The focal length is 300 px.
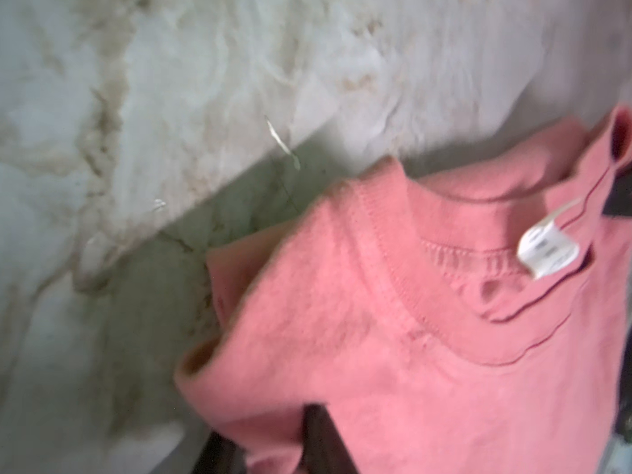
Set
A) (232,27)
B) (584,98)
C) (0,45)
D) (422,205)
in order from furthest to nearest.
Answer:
(584,98), (422,205), (232,27), (0,45)

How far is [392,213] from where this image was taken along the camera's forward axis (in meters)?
0.091

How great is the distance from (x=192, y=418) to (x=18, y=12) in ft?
0.339

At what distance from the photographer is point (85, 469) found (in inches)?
2.68

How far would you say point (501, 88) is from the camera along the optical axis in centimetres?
17.4

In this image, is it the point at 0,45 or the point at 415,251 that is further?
the point at 415,251

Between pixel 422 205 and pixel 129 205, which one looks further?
pixel 422 205

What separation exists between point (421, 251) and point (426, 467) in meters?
0.087

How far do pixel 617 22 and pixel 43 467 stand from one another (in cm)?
40.9

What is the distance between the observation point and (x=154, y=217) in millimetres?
76

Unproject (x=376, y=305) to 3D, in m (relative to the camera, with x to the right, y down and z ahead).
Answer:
(0.017, 0.019, 0.092)

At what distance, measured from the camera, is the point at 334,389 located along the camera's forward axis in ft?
0.278

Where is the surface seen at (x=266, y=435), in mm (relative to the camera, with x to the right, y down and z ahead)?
(-13, 47, 73)

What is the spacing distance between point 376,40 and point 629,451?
478 mm

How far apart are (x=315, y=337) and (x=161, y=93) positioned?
0.073 metres

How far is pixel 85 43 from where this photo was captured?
2.58 inches

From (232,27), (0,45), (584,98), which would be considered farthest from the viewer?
(584,98)

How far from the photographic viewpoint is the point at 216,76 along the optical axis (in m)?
0.084

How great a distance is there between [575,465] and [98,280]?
0.312m

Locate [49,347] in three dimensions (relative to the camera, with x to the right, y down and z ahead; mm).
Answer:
(-63, 24, 63)

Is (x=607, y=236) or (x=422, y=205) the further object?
(x=607, y=236)

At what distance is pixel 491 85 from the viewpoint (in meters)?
0.168

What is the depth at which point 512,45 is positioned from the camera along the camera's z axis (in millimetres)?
178
